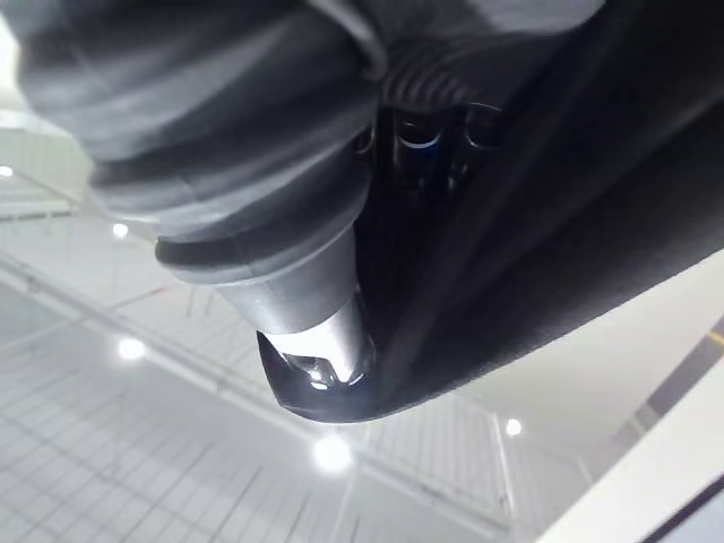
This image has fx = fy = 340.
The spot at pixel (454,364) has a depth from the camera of 8.7 cm.
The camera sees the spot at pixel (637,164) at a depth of 6.8 cm.
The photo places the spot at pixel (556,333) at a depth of 7.9 cm.
